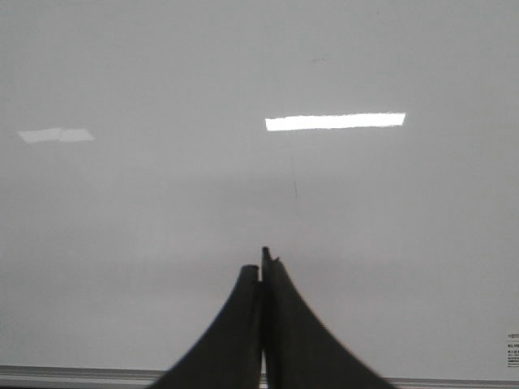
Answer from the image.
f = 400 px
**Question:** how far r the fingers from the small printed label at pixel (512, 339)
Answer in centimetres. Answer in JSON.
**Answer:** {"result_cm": 27.9}

